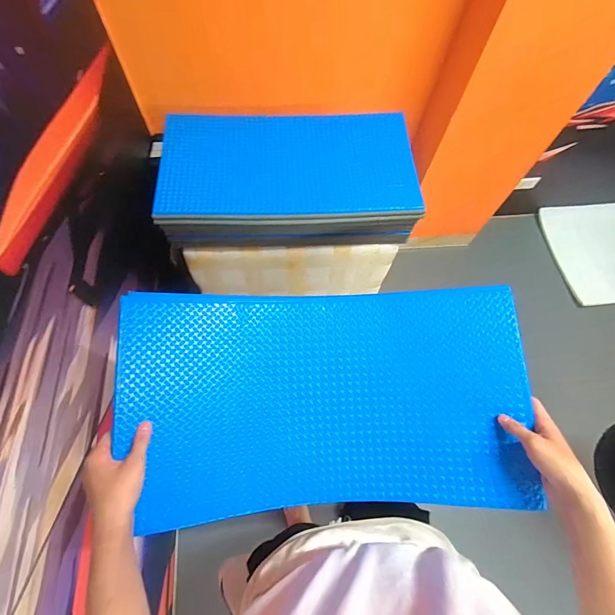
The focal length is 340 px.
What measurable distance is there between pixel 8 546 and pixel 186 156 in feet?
2.61

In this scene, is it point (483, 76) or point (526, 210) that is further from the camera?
point (526, 210)

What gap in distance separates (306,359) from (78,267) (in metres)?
0.55

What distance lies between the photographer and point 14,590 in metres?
0.51

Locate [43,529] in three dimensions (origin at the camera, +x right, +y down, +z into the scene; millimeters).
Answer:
(-449, 377, 580)

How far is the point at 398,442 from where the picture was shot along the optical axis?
54.2cm

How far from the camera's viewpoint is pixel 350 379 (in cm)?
57.0

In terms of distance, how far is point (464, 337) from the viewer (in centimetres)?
54.1

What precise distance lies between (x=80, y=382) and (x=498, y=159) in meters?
1.65

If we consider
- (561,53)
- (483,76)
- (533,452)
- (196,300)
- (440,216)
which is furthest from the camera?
(440,216)

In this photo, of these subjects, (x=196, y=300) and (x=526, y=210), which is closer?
(x=196, y=300)

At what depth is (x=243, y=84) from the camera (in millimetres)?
1214

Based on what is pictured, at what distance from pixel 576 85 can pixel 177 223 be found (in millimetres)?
1316

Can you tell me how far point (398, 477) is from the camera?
1.744ft

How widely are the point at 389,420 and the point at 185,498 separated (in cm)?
32.1

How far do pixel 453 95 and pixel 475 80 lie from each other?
12.29 inches

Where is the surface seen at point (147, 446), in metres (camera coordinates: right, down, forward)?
(-0.212, 0.185, 0.452)

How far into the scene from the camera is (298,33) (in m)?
1.14

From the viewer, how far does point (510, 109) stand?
4.215 ft

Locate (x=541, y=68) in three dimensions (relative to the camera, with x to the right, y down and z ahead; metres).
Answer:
(0.786, -0.803, 1.148)

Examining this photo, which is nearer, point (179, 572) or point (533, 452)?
point (533, 452)

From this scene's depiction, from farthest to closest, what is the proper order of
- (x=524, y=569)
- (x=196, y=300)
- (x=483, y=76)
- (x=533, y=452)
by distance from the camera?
(x=483, y=76)
(x=524, y=569)
(x=196, y=300)
(x=533, y=452)

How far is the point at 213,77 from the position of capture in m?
1.17
